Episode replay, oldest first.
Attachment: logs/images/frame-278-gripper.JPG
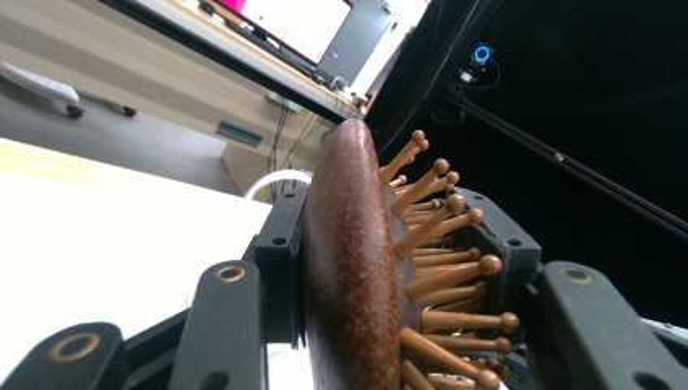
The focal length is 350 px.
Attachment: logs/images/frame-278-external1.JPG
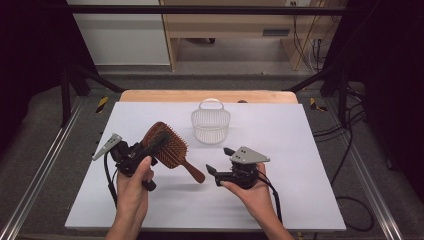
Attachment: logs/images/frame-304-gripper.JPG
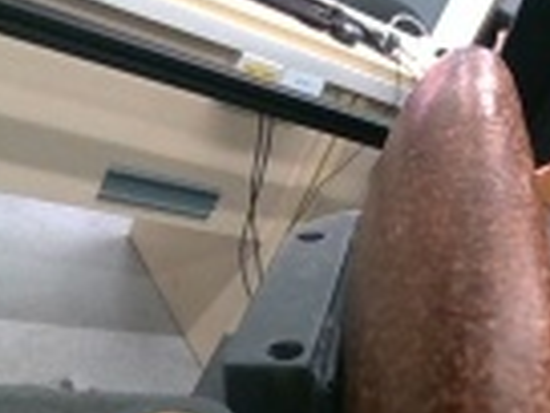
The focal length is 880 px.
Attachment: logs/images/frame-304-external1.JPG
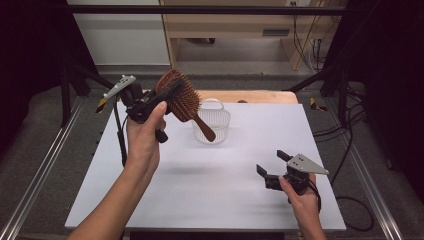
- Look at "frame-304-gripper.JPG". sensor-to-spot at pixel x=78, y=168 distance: 154.2 cm
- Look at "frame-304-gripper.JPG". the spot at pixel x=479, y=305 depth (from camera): 7.2 cm
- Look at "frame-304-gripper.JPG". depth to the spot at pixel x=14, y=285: 187.2 cm
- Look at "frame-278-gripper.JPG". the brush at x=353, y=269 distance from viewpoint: 6.8 cm
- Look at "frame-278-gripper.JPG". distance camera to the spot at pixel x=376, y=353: 6.1 cm
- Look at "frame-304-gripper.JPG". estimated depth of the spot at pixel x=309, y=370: 8.2 cm
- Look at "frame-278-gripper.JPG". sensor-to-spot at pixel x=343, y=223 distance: 7.5 cm
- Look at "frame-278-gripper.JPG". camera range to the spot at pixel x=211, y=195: 52.6 cm
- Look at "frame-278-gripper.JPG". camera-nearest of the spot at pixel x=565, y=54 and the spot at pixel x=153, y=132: The spot at pixel x=565, y=54
